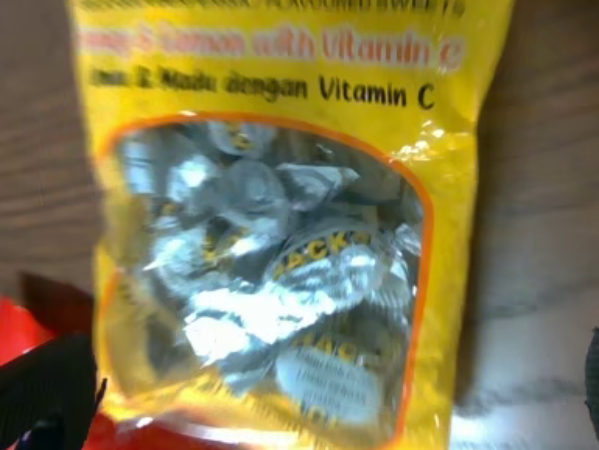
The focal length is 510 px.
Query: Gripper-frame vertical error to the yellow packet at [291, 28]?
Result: Up 2.3 inches
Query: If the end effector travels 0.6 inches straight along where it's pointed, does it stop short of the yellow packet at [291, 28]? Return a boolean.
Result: True
